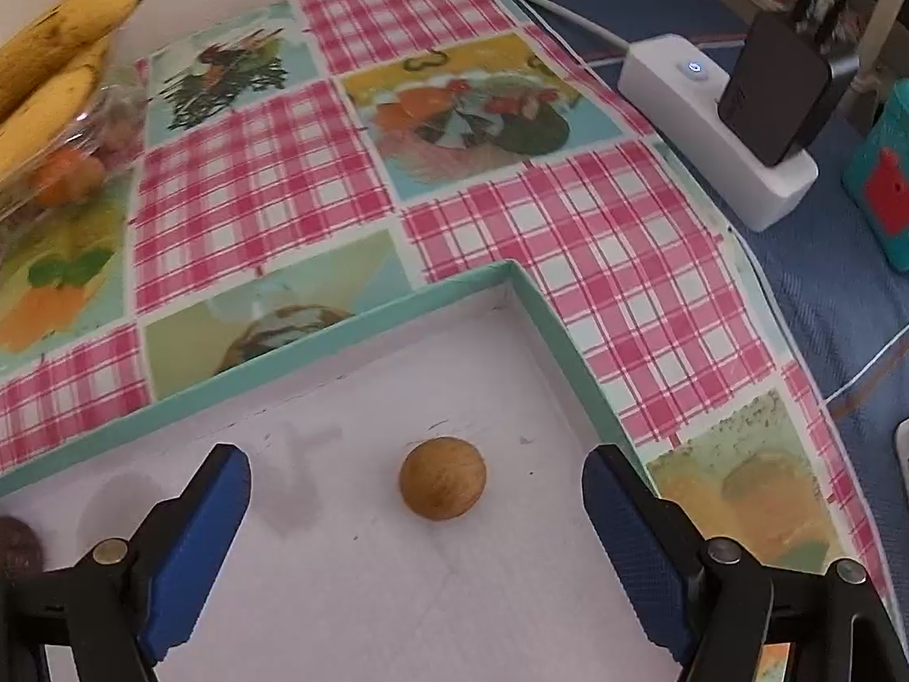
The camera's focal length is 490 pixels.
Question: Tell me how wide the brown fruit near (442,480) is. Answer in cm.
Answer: The span of the brown fruit near (442,480) from edge to edge is 3 centimeters.

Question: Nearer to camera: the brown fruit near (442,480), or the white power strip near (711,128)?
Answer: In the comparison between the brown fruit near (442,480) and the white power strip near (711,128), the closer to the camera is the brown fruit.

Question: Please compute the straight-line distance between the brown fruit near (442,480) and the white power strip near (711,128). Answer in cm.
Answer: The white power strip near (711,128) lies at a distance from the brown fruit near (442,480) of about 19 centimeters.

